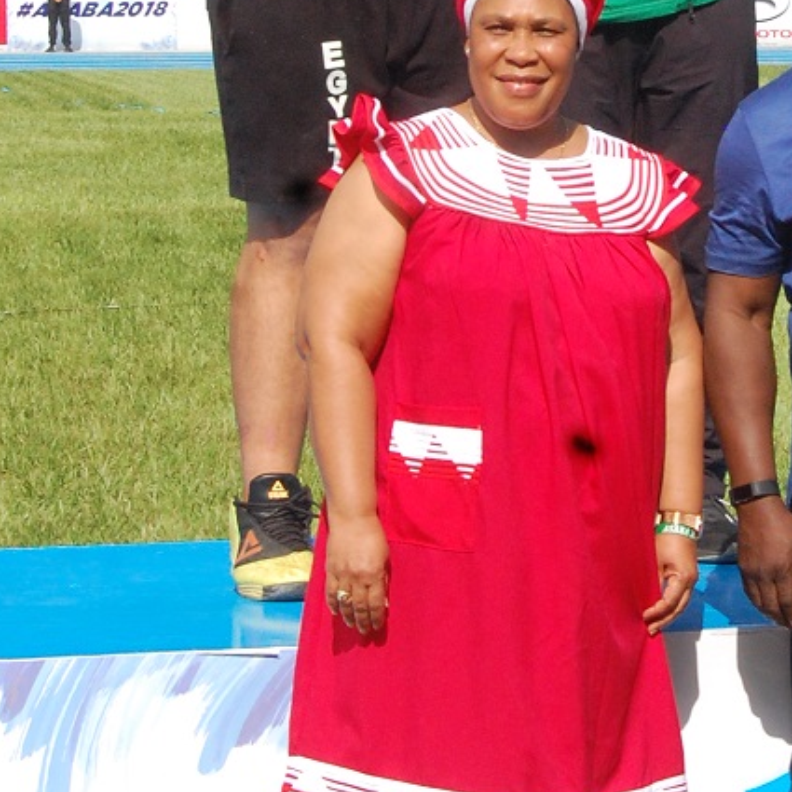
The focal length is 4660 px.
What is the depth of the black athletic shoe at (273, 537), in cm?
729.8
